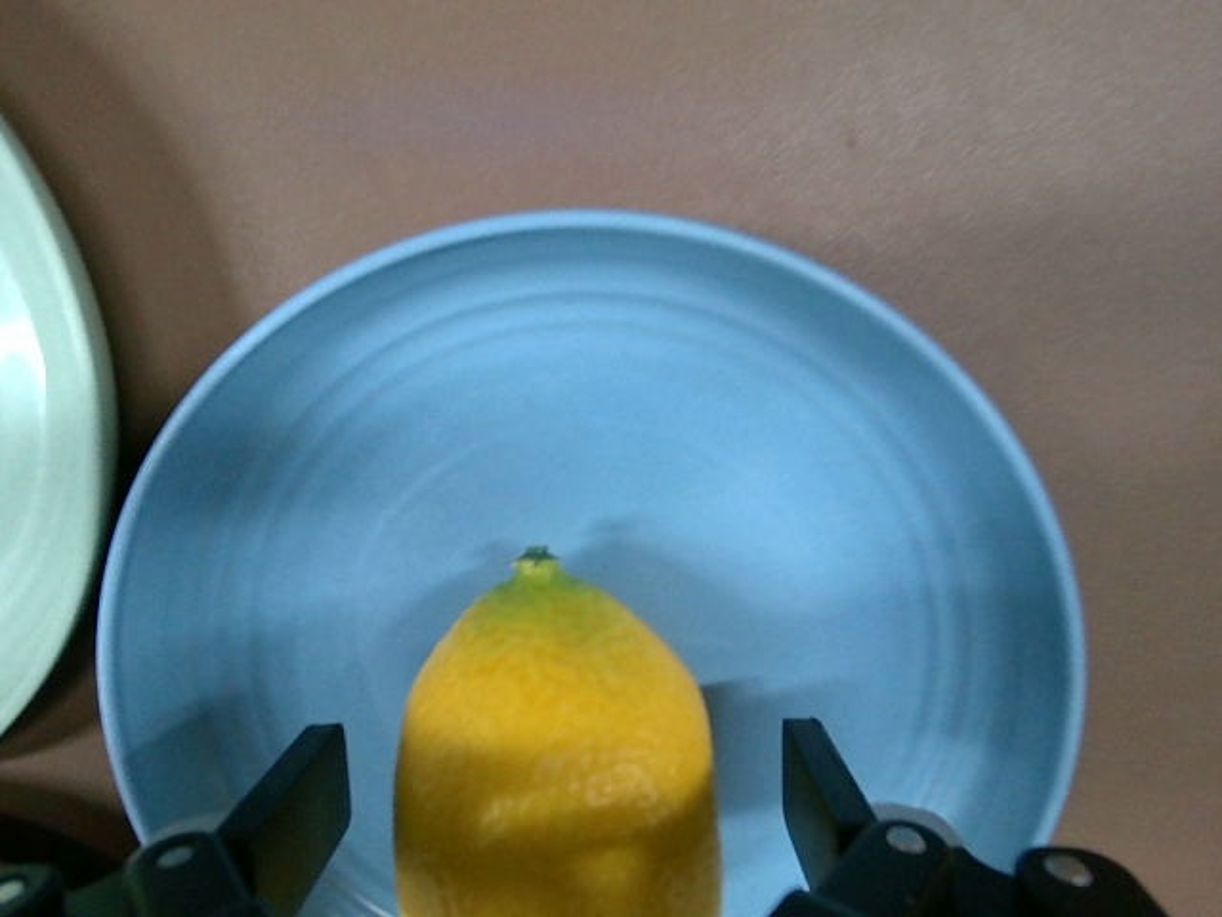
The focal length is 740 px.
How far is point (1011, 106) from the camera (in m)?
0.148
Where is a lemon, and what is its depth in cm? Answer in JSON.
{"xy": [554, 774], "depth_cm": 11.6}
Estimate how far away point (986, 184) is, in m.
0.152
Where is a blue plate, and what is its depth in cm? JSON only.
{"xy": [659, 400], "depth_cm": 15.0}
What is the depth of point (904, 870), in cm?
9.7
